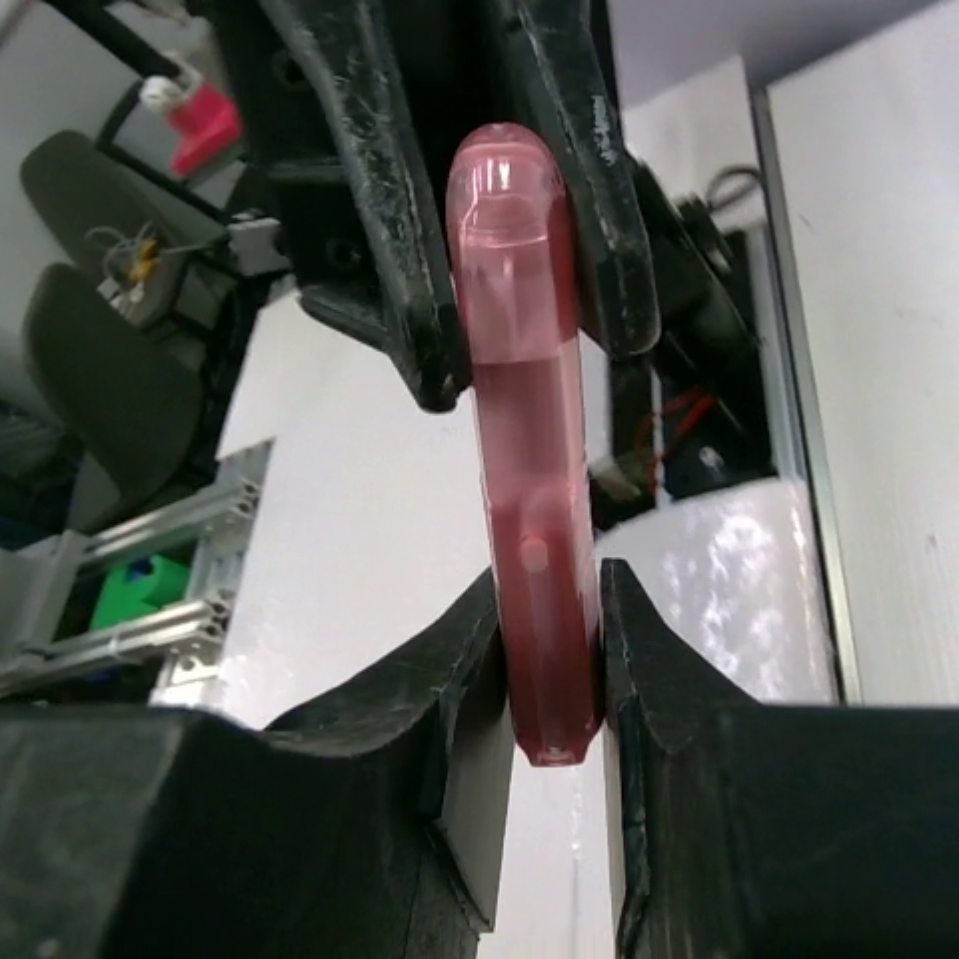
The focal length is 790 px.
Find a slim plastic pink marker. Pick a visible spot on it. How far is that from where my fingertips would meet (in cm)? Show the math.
Where the fingertips would meet: pixel (559, 575), depth ~ 14.9 cm
Slim plastic pink marker: pixel (508, 204), depth ~ 9.0 cm
Ahead = object depth - fingertip depth = 9.0 - 14.9 = -5.9 cm
Right of the fingertips ~ -0.4 cm
Down from the fingertips ~ -5.0 cm
Distance = sqrt(ahead**2 + right**2 + down**2) = sqrt((-5.9)**2 + (-0.4)**2 + (-5.0)**2) = 7.7 cm
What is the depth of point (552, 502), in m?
0.102
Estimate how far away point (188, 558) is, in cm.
77.2
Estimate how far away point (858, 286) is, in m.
0.484
